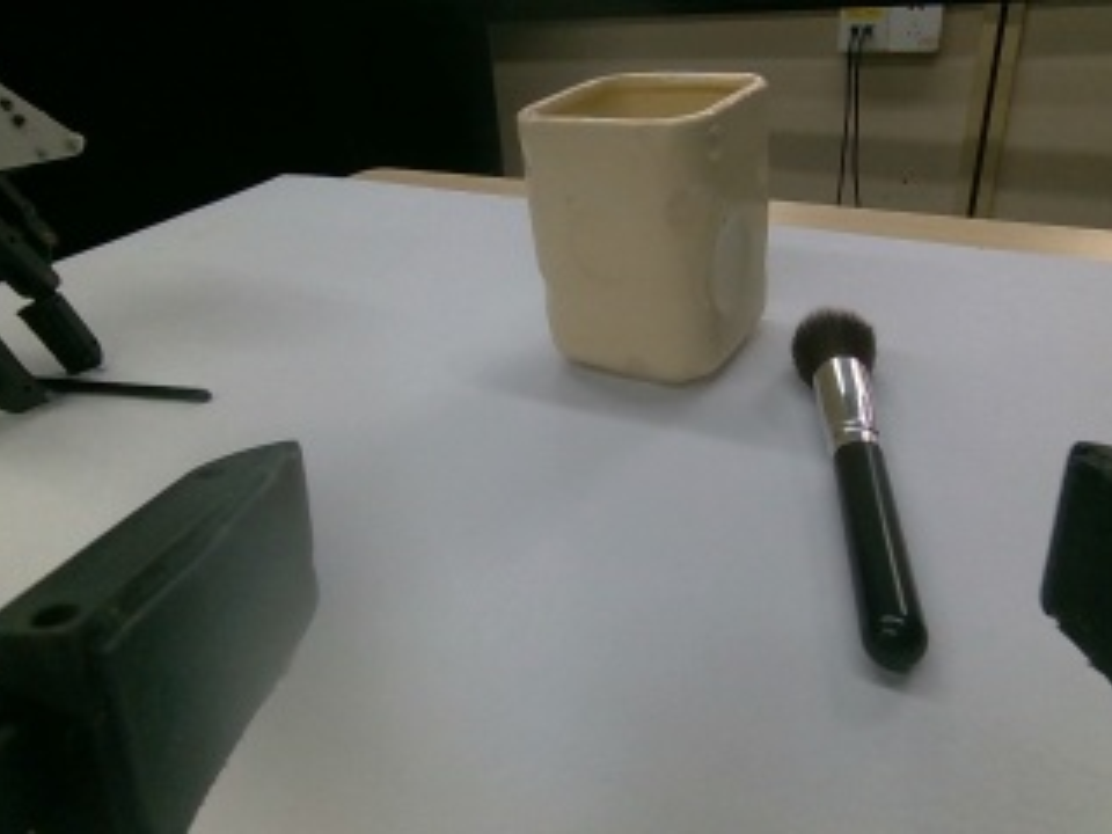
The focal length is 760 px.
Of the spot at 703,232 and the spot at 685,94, the spot at 703,232 is lower.
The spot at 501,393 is 0 mm above the table.
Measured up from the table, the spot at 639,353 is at 17 mm.
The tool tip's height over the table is 100 mm.
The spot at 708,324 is 30 mm above the table.
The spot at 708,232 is 68 mm above the table.
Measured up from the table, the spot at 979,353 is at 0 mm.
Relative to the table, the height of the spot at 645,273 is 55 mm.
